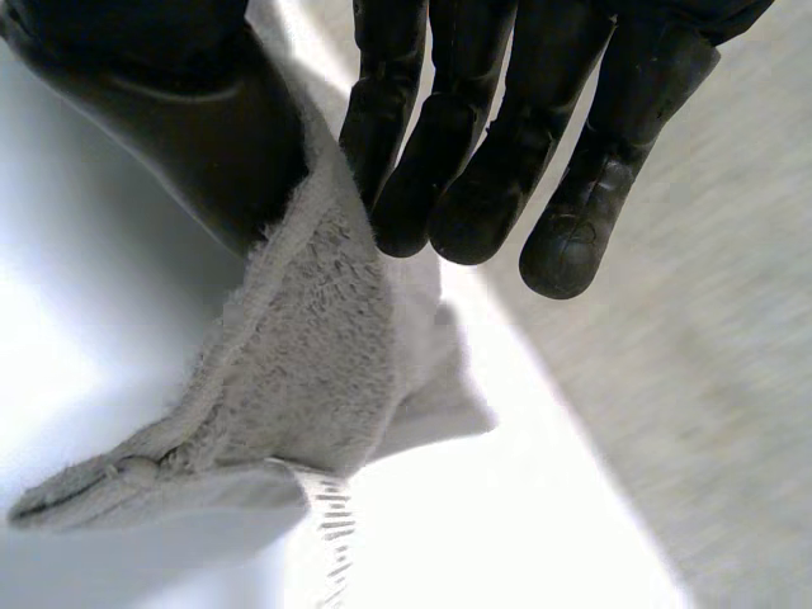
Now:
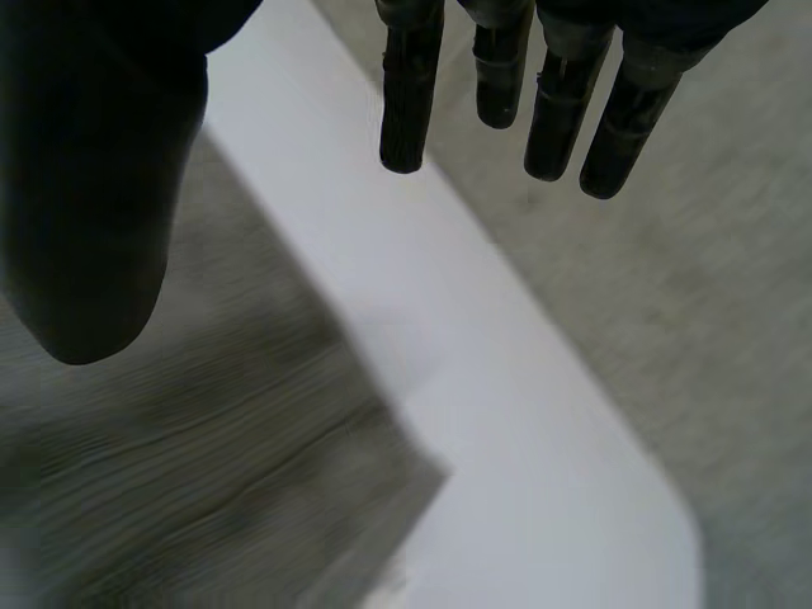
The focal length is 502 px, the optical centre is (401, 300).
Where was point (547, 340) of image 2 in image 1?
[571, 447]
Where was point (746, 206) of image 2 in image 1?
[794, 323]
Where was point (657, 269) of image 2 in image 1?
[694, 381]
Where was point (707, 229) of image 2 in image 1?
[750, 343]
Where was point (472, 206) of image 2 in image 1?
[497, 296]
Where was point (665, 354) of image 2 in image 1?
[701, 475]
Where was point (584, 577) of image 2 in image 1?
out of view
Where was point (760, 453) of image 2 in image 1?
out of view
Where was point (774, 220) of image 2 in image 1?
out of view
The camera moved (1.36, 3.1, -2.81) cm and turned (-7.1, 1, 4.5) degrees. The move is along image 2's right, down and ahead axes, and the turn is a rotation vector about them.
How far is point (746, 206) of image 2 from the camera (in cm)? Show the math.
Match in image 1: (794, 323)
Lens distortion: small
Corrected for the turn = (794, 323) rotated by (7.1, -1, -4.5) degrees = (780, 230)
Parallax in x = 780 - 746 = 34 px
Pixels from centre = 780 - 401 = 379 px
Depth = (focal length × move right - pixels from centre × move ahead) / parallax = (502 × 1.36 - 379 × (-2.81)) / 34 = (682.72 - (-1064.99)) / 34 = 1747.71 / 34 = 51.4 cm
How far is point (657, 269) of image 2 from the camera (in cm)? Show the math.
Match in image 1: (694, 381)
Lens distortion: small
Corrected for the turn = (694, 381) rotated by (7.1, -1, -4.5) degrees = (683, 295)
Parallax in x = 683 - 657 = 26 px
Pixels from centre = 683 - 401 = 282 px
Depth = (focal length × move right - pixels from centre × move ahead) / parallax = (502 × 1.36 - 282 × (-2.81)) / 26 = (682.72 - (-792.42)) / 26 = 1475.14 / 26 = 56.7 cm
